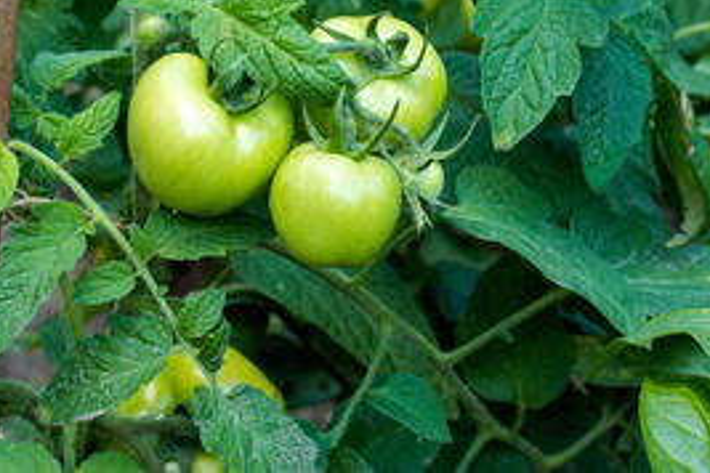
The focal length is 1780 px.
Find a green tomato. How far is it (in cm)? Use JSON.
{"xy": [203, 139], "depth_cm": 70.0}
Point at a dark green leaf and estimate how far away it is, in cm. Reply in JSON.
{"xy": [541, 240], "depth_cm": 76.3}
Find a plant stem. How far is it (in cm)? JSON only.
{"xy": [501, 328], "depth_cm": 84.0}
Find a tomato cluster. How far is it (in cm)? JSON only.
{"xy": [309, 174], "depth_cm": 70.3}
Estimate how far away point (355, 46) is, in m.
0.73
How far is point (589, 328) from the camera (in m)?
0.93
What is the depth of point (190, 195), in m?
0.72
